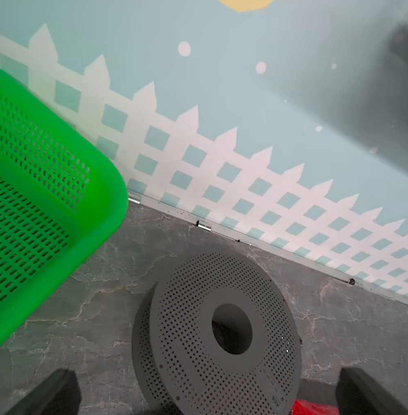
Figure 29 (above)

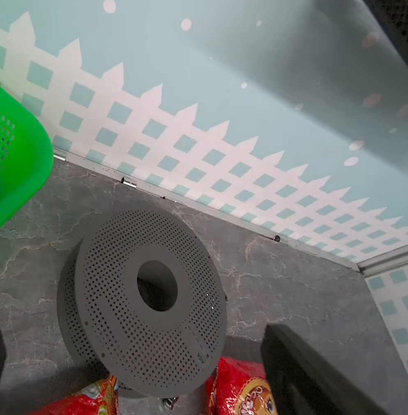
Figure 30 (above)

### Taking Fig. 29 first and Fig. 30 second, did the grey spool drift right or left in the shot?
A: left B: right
A

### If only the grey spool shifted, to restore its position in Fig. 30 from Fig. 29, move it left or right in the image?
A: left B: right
A

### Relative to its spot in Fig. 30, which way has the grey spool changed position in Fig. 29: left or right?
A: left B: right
B

